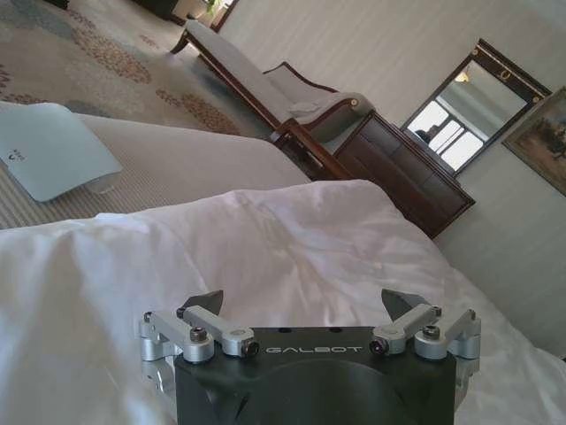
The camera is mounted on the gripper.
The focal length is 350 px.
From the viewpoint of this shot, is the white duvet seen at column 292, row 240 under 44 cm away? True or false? False.
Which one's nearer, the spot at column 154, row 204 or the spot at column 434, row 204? The spot at column 154, row 204.
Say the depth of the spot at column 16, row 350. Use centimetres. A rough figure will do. ~21 cm.
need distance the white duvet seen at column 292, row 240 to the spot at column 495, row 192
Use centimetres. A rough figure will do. ~303 cm.
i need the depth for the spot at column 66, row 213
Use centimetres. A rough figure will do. ~55 cm.
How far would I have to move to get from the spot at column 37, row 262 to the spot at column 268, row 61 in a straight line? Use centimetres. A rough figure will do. ~381 cm.
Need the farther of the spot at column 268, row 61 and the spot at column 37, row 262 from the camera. The spot at column 268, row 61.
